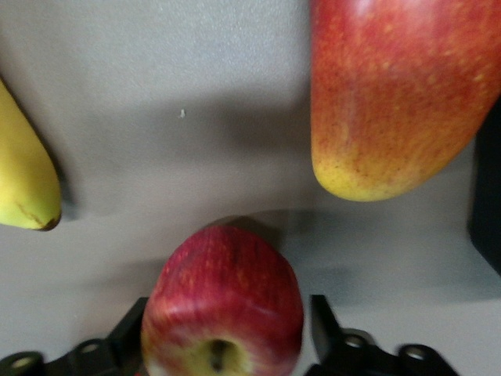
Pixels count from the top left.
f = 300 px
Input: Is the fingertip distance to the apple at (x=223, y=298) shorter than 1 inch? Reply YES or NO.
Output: NO
